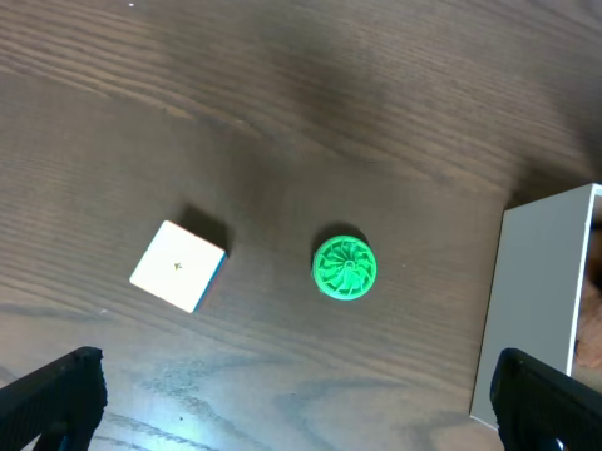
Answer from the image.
* **the green round toy lateral displacement from the gripper axis:** 0.04 meters right
* **forward gap from fingertips along the approach axis to the green round toy:** 0.21 meters
